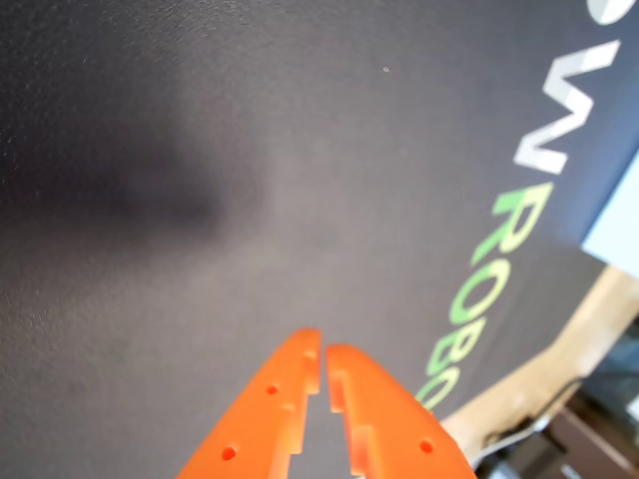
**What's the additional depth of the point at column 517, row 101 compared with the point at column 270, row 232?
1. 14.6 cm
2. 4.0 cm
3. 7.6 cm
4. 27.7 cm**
3.

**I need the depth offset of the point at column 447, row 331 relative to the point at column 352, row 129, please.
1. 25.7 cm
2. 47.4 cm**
1.

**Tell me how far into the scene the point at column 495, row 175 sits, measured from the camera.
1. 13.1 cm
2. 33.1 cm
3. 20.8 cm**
2.

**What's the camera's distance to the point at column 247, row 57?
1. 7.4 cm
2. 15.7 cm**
2.

